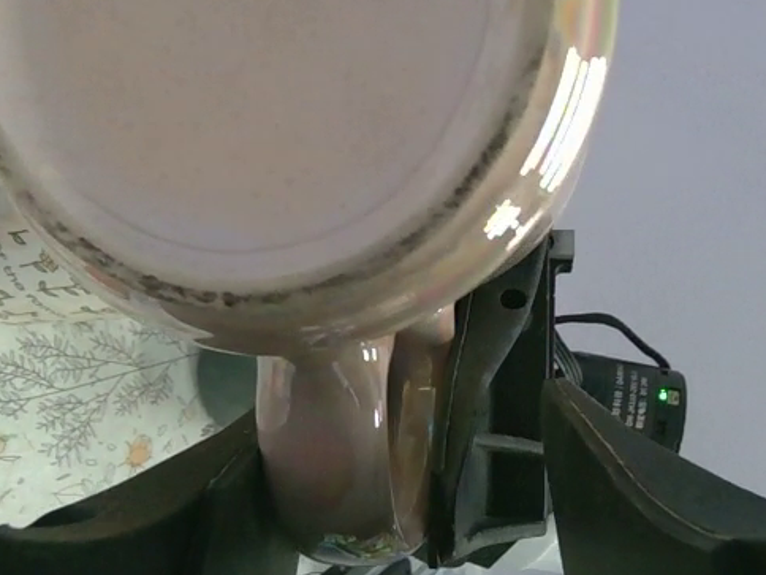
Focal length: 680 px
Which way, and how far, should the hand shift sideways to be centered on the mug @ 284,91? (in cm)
1.5 to the left
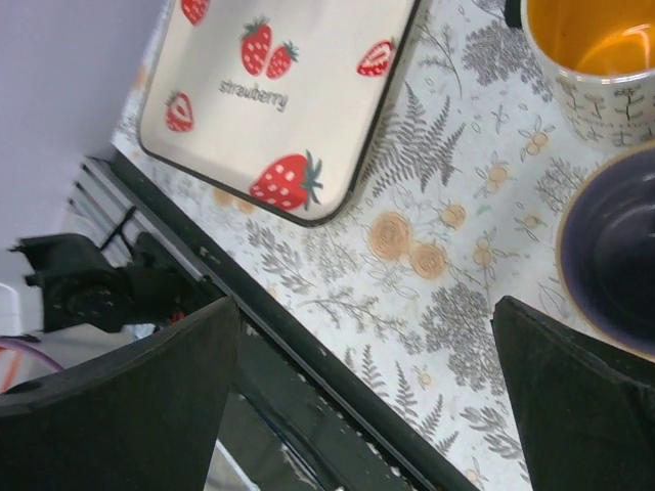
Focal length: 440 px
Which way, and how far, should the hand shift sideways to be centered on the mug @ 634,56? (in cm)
16.6 to the right
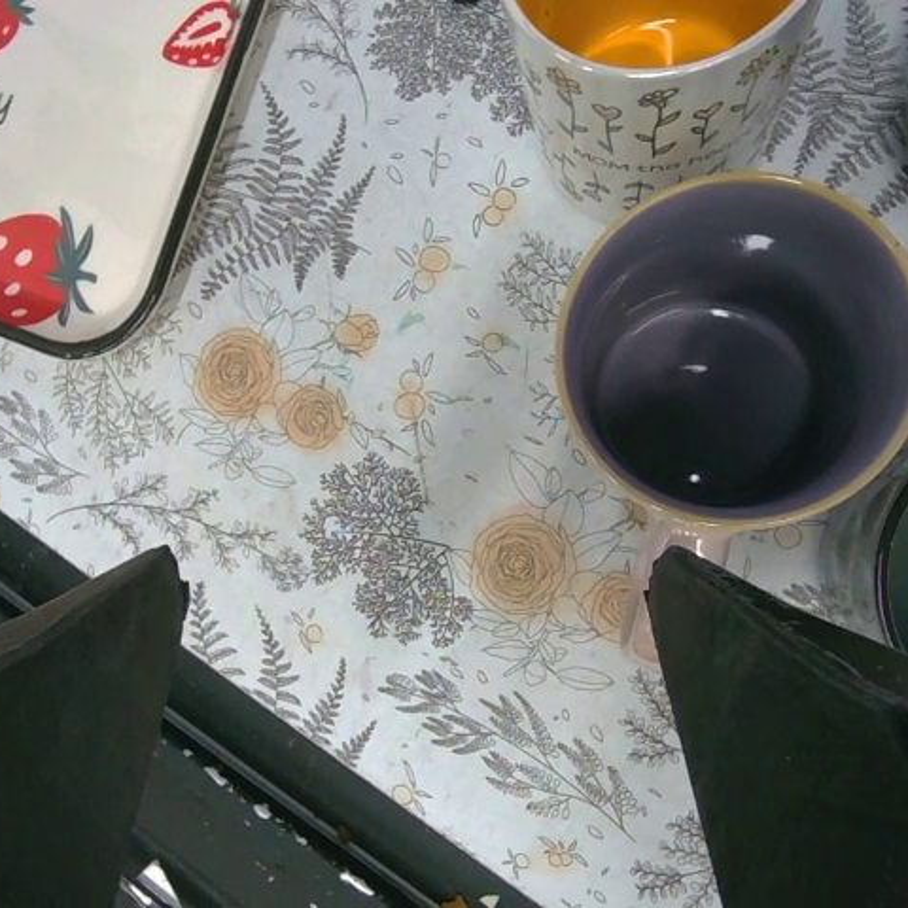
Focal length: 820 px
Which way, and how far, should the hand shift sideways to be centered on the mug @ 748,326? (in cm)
12.0 to the right
